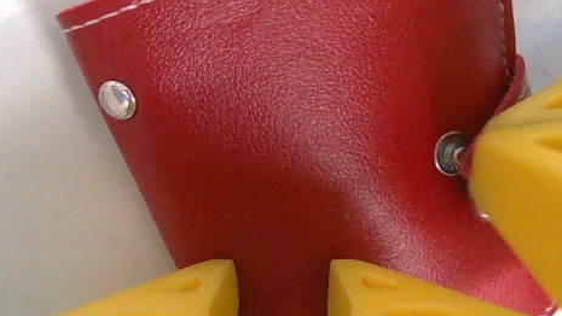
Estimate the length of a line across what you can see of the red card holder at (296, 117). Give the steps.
Actual size ≈ 7.9 cm
Opposite edges: (151, 214), (526, 82)
Size in pixels = √((526 − 151)² + (214 − 82)²) = 398 px
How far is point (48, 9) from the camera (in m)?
0.082
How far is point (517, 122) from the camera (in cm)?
8.1
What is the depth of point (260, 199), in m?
0.087
